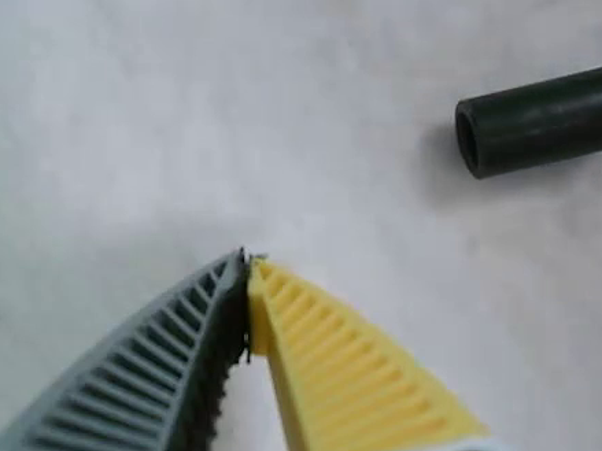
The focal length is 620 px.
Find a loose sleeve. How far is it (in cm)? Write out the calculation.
Position in the image: (547, 121)
Edge pixels: (539, 83), (557, 160)
Span in pixels = sqrt((557 - 539)^2 + (160 - 83)^2) = 79 px
Actual span: about 1.7 cm
Distance from the camera = focal length * actual span / span in pixels = 620 * 1.7 / 79 = 13.3 cm
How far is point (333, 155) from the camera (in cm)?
14.7
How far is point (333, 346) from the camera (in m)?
0.099
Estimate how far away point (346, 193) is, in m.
0.145
